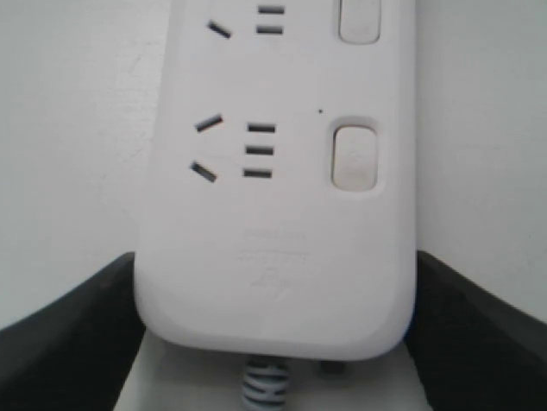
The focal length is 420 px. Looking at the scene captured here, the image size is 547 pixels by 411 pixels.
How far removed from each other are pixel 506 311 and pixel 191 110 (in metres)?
0.086

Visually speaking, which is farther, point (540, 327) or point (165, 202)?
point (165, 202)

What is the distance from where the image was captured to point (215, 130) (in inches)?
4.32

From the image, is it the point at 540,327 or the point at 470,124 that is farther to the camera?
the point at 470,124

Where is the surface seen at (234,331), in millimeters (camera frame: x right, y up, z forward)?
(-9, -29, 100)

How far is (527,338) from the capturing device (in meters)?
0.080

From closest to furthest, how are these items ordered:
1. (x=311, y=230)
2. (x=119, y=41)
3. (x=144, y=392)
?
(x=311, y=230), (x=144, y=392), (x=119, y=41)

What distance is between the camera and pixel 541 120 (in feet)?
0.470

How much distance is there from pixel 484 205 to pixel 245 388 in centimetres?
9.2

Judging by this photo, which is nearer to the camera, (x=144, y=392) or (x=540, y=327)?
(x=540, y=327)

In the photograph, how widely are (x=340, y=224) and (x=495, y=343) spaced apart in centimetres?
4.0

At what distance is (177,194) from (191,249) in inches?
0.56

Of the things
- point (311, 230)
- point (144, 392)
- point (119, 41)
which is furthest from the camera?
point (119, 41)

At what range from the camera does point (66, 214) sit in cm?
14.1

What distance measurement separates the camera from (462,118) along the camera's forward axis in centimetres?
14.4

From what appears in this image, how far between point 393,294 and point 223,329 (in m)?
0.040

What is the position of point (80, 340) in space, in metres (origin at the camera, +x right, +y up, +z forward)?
(-0.039, -0.027, 0.087)

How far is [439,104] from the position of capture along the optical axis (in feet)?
0.476

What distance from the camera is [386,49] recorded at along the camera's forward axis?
11.5cm

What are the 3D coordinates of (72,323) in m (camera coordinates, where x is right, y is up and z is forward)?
(-0.039, -0.023, 0.085)

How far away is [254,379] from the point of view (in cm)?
11.2

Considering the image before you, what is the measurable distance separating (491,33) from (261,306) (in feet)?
0.414

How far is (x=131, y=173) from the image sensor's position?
0.468 ft
